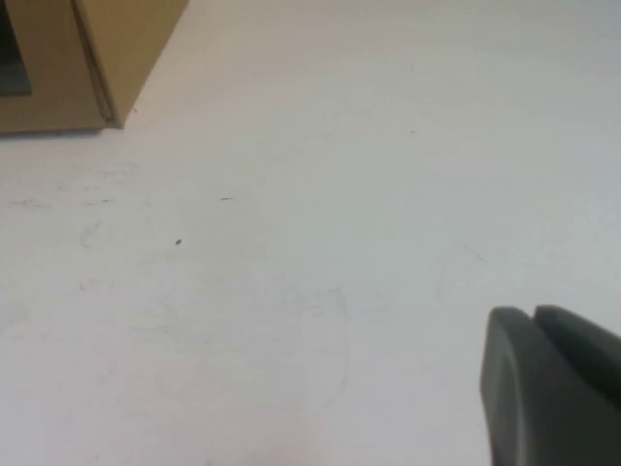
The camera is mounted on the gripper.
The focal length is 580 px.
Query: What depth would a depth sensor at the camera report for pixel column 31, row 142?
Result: 0.456 m.
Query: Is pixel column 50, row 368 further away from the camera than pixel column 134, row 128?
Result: No.
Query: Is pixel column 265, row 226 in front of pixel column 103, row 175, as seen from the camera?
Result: Yes.
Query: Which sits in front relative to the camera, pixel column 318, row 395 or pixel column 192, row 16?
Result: Pixel column 318, row 395.
